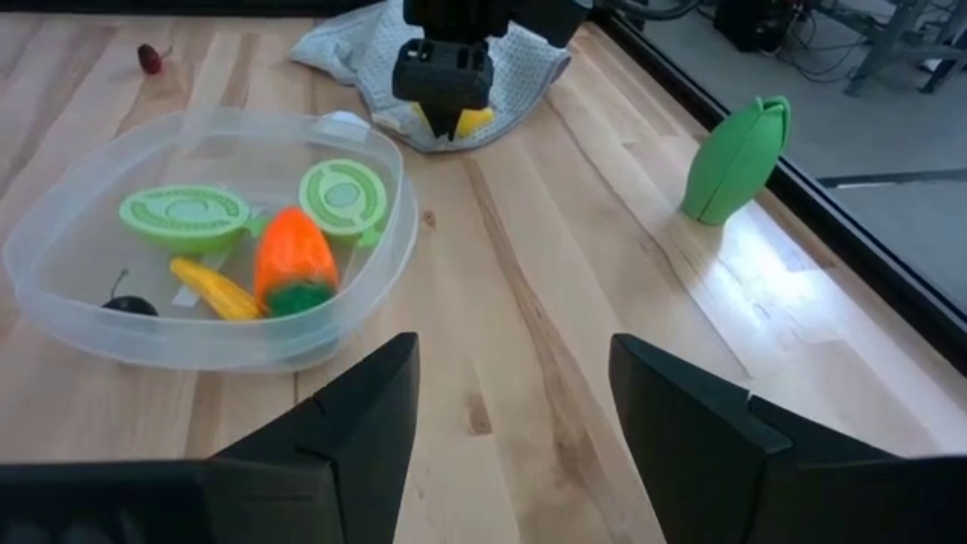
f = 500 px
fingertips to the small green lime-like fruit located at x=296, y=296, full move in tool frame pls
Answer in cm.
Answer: 9.4 centimetres left / 3.4 centimetres down / 10.8 centimetres forward
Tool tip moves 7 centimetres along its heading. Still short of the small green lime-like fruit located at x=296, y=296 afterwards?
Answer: yes
